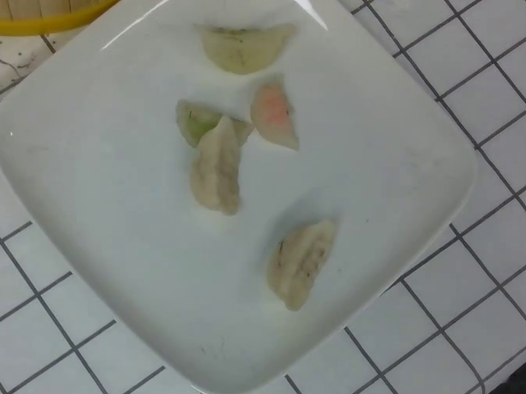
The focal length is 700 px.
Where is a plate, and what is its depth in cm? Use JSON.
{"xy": [101, 201], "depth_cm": 42.5}
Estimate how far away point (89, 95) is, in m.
0.432
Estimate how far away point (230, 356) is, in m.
0.412
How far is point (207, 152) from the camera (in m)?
0.414
